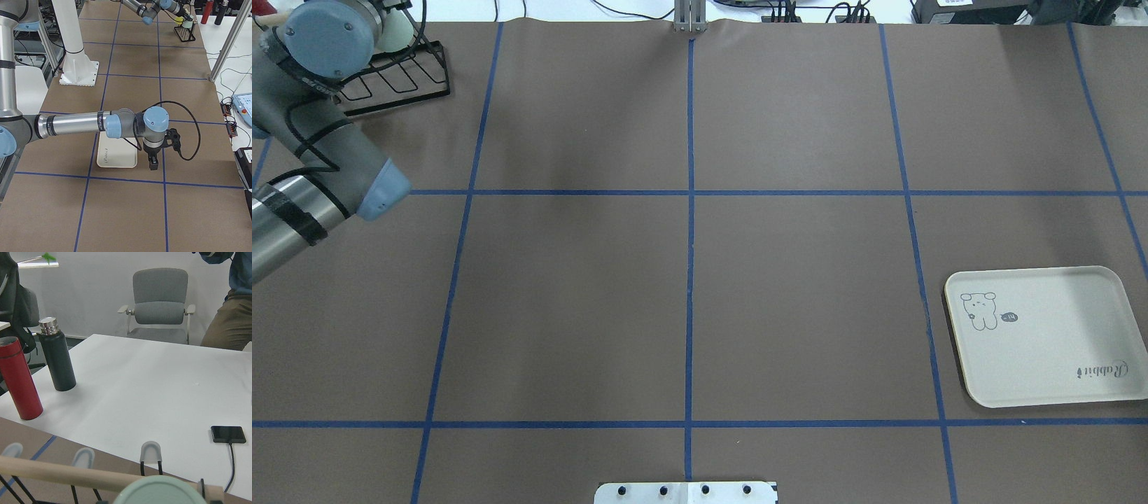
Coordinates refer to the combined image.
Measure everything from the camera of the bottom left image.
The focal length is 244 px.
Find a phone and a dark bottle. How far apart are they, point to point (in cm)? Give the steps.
Phone: pixel (228, 433), depth ≈ 57.8 cm
Dark bottle: pixel (58, 357), depth ≈ 73.3 cm
Offset in the image plane ≈ 49.6 cm
Depth offset = 73.3 − 57.8 = 15.5 cm
Distance = √(offset in the image plane² + depth offset²) = √(49.6² + 15.5²) = 52.0 cm
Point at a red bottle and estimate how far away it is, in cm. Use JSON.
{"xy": [16, 378], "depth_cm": 61.4}
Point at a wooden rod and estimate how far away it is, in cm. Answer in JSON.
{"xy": [79, 475], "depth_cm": 20.4}
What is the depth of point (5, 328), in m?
1.54
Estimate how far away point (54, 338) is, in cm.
70.3
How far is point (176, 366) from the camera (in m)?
0.89
